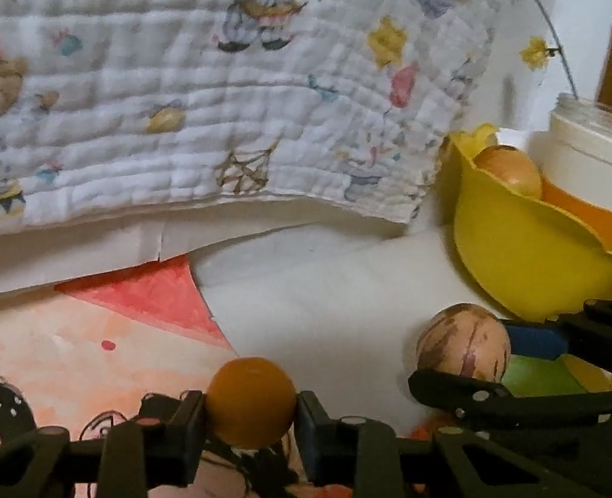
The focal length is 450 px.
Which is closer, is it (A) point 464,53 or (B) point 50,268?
(B) point 50,268

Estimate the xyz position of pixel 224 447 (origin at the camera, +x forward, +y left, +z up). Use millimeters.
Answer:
(179, 34, -86)

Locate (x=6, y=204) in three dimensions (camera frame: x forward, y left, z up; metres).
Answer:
(0.145, 0.116, 0.020)

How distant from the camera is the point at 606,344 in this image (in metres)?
0.172

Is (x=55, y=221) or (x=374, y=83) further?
(x=374, y=83)

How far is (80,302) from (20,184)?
0.089m

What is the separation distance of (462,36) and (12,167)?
25.9 centimetres

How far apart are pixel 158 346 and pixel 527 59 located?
0.352 m

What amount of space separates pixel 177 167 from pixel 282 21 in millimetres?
85

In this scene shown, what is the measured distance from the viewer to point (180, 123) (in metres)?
0.186

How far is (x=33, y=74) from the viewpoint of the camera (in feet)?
0.438

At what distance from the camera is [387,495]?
69mm

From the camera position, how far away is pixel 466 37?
0.252 meters

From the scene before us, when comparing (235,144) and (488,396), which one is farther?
(235,144)

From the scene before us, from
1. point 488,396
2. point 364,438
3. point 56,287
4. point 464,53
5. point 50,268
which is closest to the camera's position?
point 364,438

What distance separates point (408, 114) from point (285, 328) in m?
0.150

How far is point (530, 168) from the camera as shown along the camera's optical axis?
28.6cm

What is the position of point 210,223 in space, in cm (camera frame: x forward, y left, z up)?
(24.1, 5.2, 1.4)

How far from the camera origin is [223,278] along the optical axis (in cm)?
27.4

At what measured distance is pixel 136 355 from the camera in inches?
8.27

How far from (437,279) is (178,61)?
245 millimetres

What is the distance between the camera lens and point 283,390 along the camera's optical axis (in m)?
0.149

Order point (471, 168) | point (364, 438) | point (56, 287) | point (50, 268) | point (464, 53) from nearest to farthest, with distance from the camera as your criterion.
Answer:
point (364, 438), point (50, 268), point (56, 287), point (464, 53), point (471, 168)
